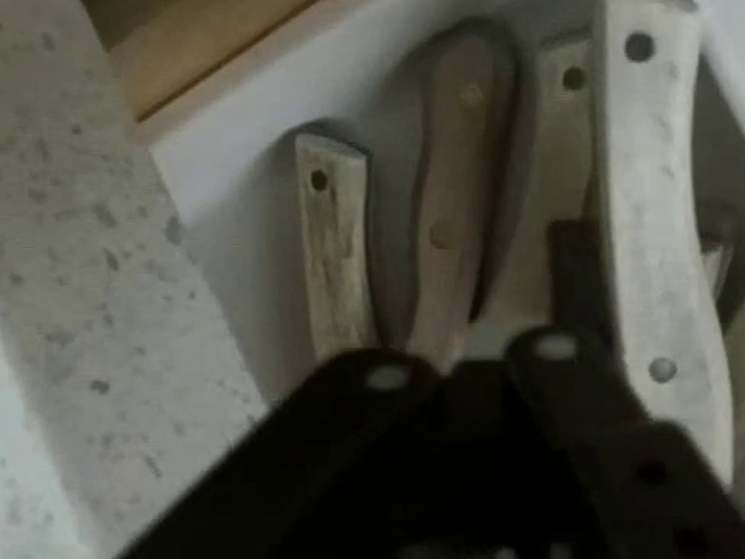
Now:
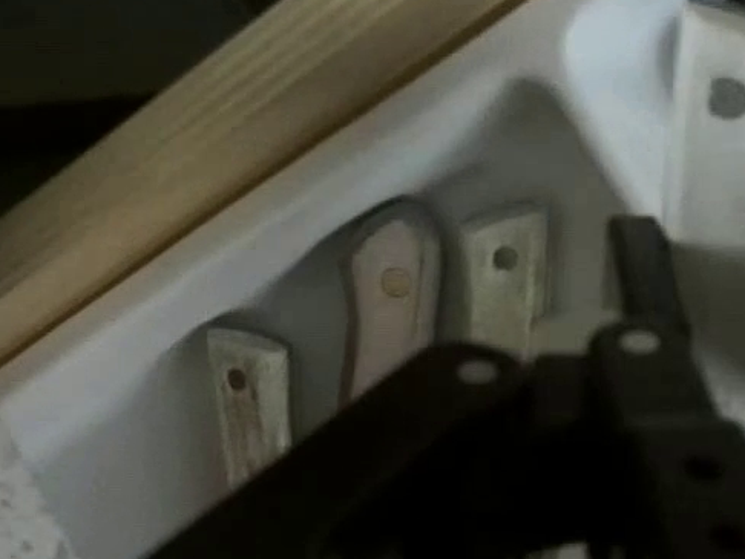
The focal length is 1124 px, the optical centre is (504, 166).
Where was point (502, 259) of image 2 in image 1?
[571, 79]
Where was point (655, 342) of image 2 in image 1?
on the gripper
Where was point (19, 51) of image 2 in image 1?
out of view
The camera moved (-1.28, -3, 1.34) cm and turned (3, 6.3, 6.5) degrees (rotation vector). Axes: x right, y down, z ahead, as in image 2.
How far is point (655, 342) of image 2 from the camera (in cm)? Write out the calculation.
In image 1: it moves with the camera, so can't triangulate
Estimated depth ~ 12.5 cm
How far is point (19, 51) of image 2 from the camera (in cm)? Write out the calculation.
In image 1: out of view, so can't triangulate
Estimated depth ~ 23.8 cm
